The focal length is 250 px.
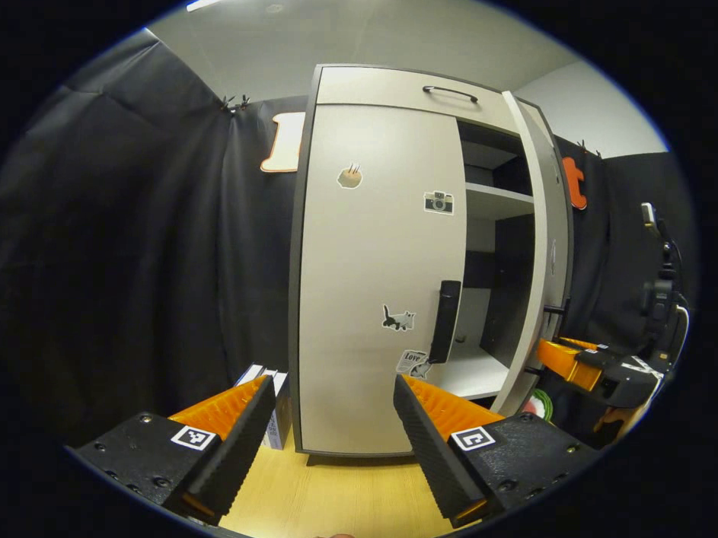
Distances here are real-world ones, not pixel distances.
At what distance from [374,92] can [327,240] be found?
321 millimetres

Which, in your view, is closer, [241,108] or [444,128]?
[444,128]

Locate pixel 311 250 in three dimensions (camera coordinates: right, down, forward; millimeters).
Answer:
(-70, -30, 348)

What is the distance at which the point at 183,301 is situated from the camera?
58.0 cm

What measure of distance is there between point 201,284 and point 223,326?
0.714 feet

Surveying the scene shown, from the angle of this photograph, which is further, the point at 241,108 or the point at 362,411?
the point at 241,108

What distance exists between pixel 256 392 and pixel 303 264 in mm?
253

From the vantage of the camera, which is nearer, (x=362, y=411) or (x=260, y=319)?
(x=362, y=411)

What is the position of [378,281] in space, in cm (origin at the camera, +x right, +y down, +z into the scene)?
(2.9, 2.1, 35.4)

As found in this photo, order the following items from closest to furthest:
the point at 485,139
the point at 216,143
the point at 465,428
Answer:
the point at 465,428, the point at 485,139, the point at 216,143

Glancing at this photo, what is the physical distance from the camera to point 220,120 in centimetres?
64.4

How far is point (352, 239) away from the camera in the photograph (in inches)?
13.69

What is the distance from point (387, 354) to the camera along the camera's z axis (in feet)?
1.199

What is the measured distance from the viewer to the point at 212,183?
0.693 metres

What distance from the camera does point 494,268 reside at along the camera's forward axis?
0.650 m

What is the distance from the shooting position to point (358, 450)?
15.62 inches

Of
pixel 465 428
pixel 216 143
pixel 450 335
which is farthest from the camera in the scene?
pixel 216 143

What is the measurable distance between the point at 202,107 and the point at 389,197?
0.768 m

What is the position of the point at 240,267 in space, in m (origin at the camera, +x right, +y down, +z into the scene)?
(-0.411, -0.007, 0.780)

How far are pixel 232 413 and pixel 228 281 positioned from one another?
80.6cm

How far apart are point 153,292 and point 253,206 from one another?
471 millimetres

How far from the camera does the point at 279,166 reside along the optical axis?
0.736 m

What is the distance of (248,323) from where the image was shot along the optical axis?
0.804 m
